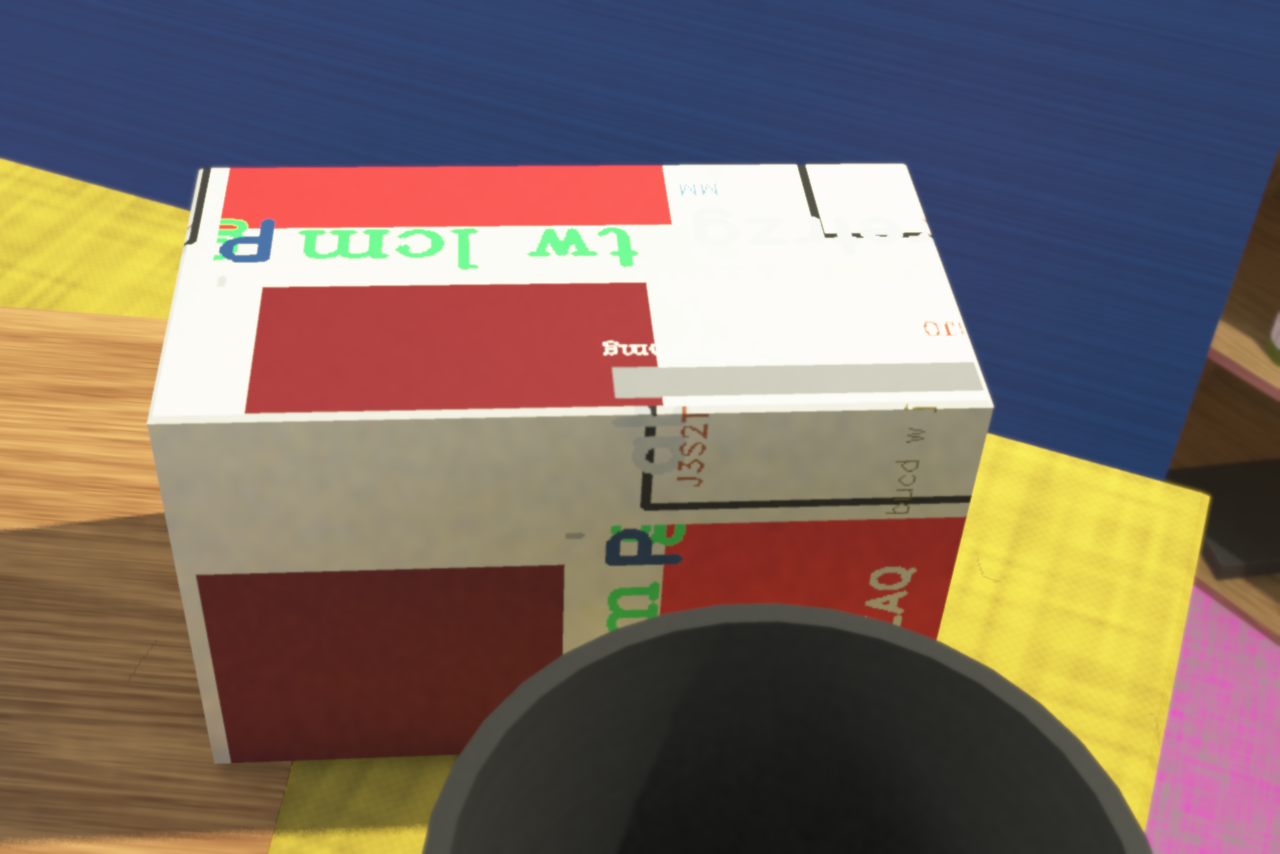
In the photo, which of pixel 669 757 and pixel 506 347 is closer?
pixel 669 757

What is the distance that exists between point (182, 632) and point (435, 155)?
48.1 centimetres

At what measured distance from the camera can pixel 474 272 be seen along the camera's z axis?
0.874ft

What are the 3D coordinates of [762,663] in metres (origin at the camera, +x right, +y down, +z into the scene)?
(0.015, 0.030, 0.210)

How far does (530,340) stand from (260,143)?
583 mm

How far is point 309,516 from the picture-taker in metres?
0.252

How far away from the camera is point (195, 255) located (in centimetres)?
26.6

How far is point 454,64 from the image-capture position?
729mm

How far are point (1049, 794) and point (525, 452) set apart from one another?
91mm

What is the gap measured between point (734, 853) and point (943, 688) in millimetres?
43

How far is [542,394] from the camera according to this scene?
0.245 metres

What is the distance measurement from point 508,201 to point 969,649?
12.2 cm

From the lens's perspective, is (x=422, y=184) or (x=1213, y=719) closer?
(x=422, y=184)

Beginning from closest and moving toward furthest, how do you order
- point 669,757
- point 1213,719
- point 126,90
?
point 669,757 < point 126,90 < point 1213,719

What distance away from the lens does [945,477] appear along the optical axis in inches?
10.13

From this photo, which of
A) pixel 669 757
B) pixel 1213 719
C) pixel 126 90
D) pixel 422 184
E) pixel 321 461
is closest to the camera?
pixel 669 757

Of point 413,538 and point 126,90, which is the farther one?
point 126,90

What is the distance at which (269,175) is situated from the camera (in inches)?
11.19

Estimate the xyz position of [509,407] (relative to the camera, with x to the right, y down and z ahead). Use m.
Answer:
(-0.019, -0.003, 0.242)

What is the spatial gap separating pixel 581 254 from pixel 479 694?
76mm

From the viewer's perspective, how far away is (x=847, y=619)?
0.208 metres

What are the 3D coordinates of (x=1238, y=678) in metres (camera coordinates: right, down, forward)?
(0.516, 0.217, 1.451)

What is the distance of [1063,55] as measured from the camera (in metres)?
0.624
